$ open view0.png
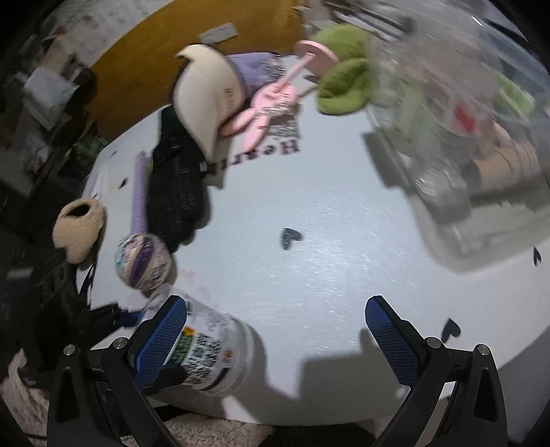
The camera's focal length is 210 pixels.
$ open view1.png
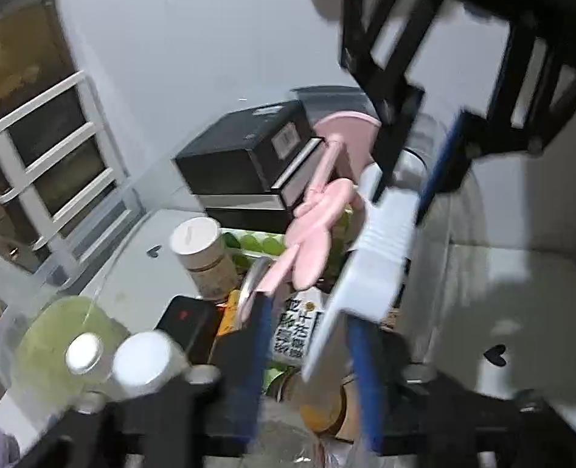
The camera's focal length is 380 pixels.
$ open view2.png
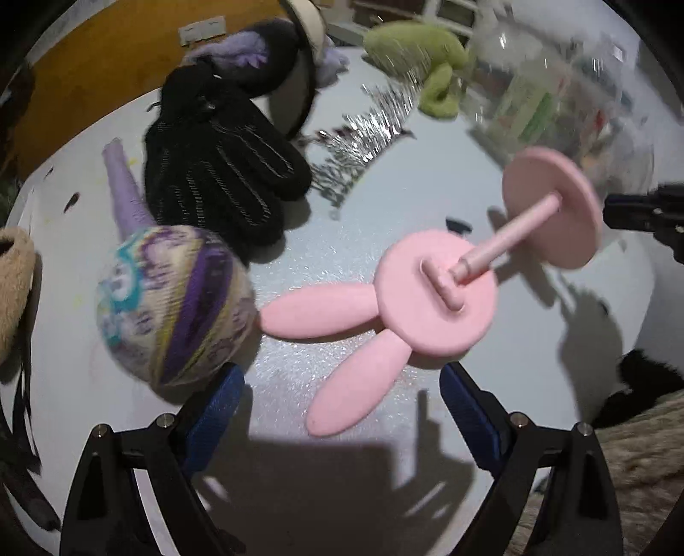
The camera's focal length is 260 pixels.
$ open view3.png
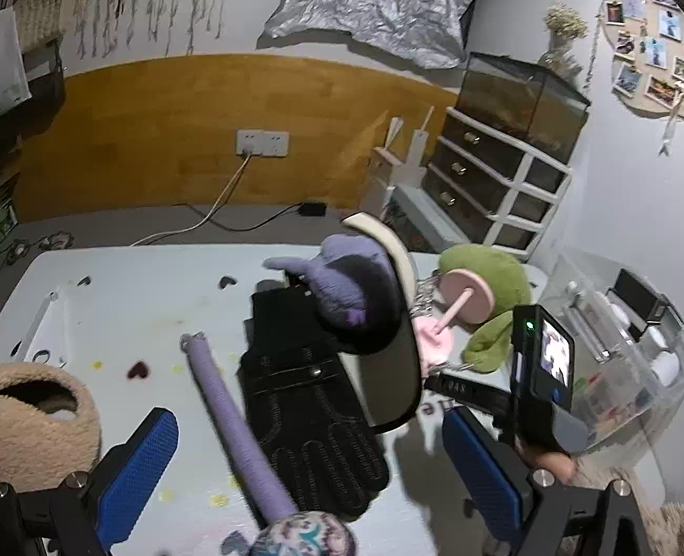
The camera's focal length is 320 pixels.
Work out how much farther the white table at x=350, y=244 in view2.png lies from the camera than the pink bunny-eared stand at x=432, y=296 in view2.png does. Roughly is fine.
Approximately 3 centimetres.
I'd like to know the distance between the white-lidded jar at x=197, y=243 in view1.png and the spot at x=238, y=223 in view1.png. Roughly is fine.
Straight line: 5 centimetres.
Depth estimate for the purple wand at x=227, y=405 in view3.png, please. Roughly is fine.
Estimated at 28 centimetres.
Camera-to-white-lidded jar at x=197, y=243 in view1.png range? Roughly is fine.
The camera is 33 centimetres from the white-lidded jar at x=197, y=243 in view1.png.
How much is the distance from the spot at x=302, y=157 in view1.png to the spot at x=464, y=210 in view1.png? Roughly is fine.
Roughly 20 centimetres.
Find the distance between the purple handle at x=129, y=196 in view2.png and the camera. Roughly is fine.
Looks like 14 centimetres.
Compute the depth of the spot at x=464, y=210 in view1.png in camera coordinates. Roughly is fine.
About 40 centimetres from the camera.
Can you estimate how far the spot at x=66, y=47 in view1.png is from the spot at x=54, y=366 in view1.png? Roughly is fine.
Just about 44 centimetres.
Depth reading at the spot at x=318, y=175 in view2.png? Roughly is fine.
It's about 19 centimetres away.
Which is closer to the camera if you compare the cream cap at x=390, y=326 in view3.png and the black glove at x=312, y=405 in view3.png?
It's the black glove.
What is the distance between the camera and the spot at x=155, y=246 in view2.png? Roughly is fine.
Around 8 centimetres.
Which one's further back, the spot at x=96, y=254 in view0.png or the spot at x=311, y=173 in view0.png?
The spot at x=96, y=254 in view0.png is further away.
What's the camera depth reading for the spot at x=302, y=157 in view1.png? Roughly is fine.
That's 34 centimetres.
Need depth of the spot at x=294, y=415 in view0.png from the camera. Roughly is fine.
I'd estimate 16 centimetres.
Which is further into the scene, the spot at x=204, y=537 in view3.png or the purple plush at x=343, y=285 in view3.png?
The purple plush at x=343, y=285 in view3.png is farther.
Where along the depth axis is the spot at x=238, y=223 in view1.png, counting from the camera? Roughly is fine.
Maybe 36 centimetres.
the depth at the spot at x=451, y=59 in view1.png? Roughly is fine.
Around 30 centimetres.
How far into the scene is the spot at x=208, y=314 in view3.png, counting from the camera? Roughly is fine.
40 centimetres, roughly.
